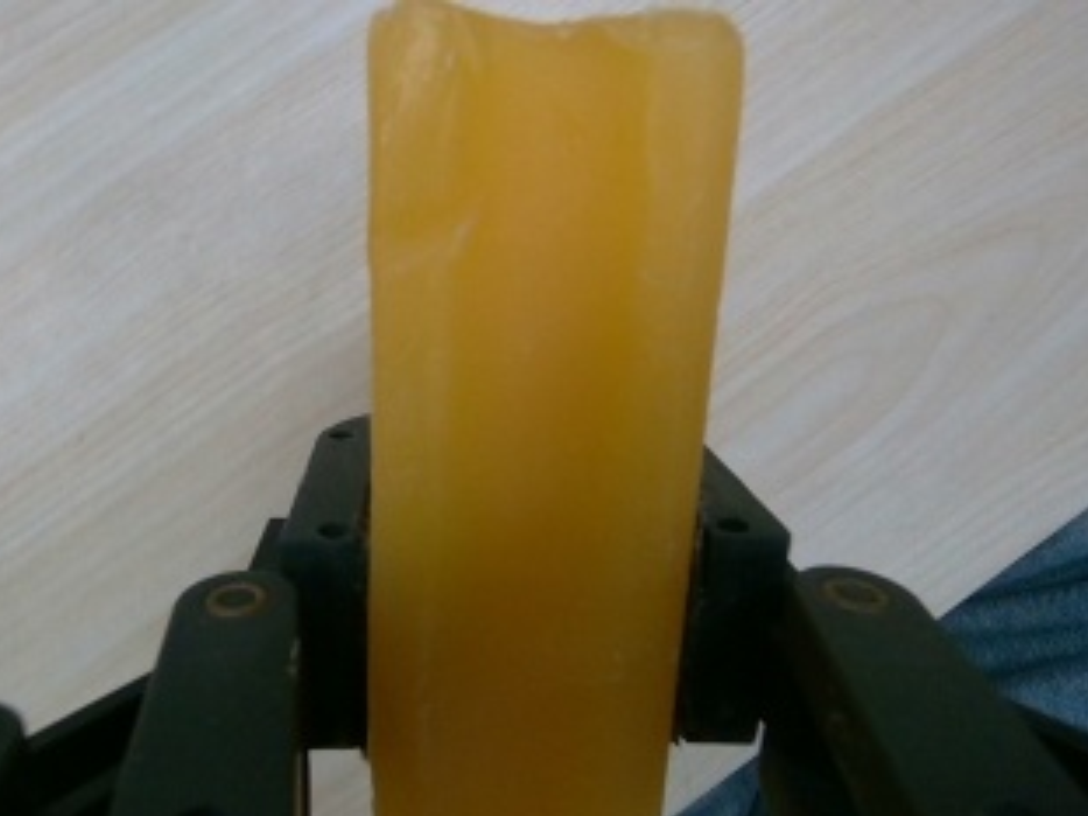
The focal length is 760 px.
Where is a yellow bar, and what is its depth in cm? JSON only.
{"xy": [554, 131], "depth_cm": 6.1}
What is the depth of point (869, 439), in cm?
18.3
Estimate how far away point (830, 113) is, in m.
0.178
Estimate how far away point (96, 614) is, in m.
0.167
